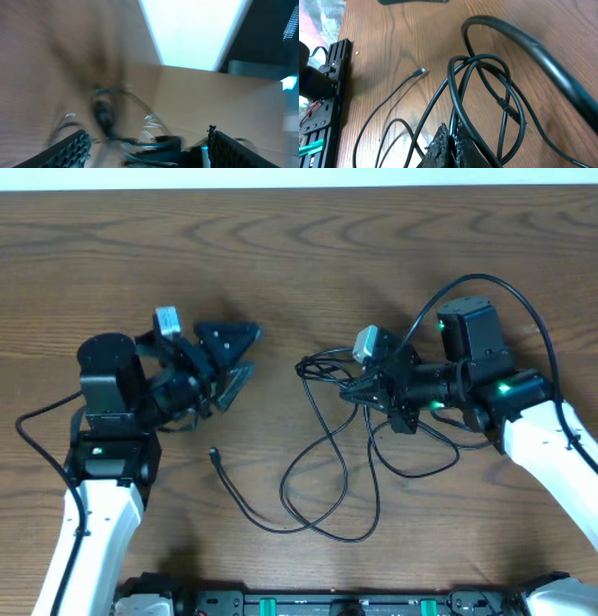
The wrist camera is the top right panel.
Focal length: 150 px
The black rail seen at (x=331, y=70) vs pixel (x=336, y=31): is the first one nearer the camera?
Yes.
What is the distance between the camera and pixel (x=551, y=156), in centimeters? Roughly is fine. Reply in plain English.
The z-distance from the camera to pixel (x=551, y=156) is 22 cm.
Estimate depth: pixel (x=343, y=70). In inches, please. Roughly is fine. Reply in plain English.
The estimated depth of pixel (x=343, y=70) from the camera is 16 in.
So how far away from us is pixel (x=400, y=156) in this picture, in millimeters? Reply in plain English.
Pixel (x=400, y=156) has a depth from the camera of 268 mm.
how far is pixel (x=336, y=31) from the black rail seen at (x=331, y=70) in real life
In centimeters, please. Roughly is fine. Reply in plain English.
The distance of the black rail seen at (x=331, y=70) from pixel (x=336, y=31) is about 58 cm.
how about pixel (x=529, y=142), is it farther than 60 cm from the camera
No.
